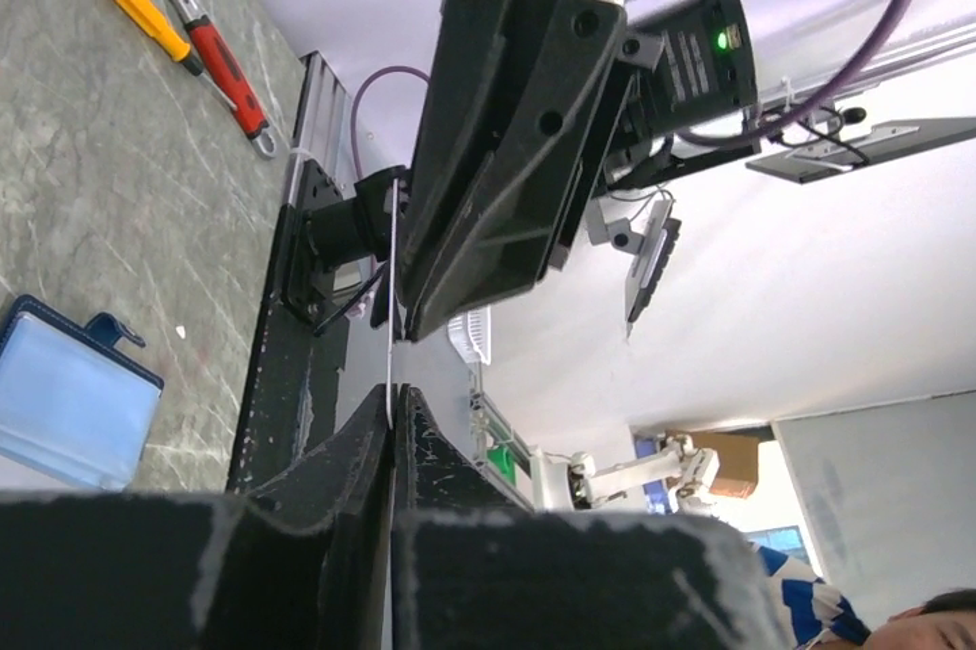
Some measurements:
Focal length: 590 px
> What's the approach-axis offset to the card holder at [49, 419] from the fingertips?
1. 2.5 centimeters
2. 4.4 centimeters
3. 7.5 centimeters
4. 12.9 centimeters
3. 7.5 centimeters
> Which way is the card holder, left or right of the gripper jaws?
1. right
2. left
2. left
